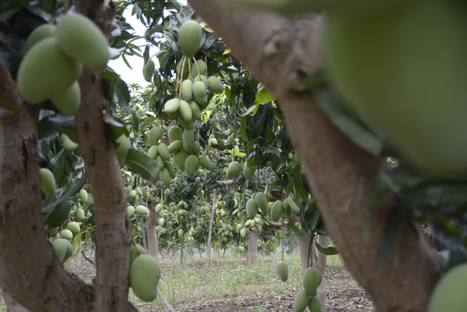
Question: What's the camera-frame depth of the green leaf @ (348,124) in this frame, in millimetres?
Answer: 972

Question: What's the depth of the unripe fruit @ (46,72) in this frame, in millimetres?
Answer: 1024

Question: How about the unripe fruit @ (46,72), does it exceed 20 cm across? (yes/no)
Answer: No.

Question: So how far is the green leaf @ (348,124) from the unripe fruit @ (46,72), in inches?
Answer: 18.4

